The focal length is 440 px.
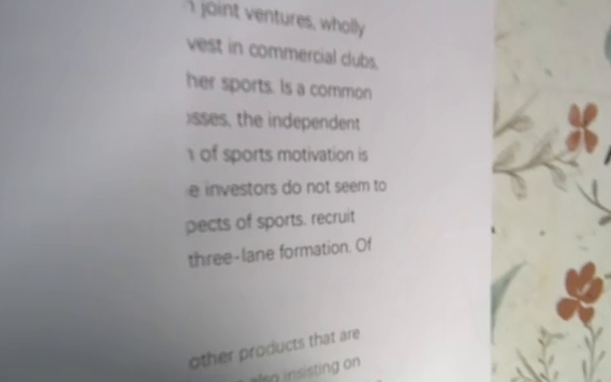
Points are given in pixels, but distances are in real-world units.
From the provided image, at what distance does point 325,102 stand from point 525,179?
0.062 meters

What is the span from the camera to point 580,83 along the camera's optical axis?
128mm

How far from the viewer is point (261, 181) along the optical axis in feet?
0.298

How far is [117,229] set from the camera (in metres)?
0.080

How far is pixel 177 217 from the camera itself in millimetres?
84

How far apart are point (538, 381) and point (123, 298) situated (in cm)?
11.5

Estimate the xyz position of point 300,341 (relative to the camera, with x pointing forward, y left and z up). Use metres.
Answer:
(0.093, 0.001, -0.031)

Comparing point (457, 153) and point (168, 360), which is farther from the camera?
point (457, 153)

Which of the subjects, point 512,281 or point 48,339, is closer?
point 48,339

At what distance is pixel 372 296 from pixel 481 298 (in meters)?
0.034

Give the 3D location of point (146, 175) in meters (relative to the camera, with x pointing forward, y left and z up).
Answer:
(0.083, 0.029, 0.002)

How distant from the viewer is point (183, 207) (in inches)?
3.34

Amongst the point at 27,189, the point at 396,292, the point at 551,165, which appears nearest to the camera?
the point at 27,189

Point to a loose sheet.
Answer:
(340, 153)

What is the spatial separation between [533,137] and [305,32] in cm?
6.9

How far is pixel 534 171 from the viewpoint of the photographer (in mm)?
121

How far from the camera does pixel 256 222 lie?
0.090 m

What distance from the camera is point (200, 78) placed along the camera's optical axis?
0.087 meters
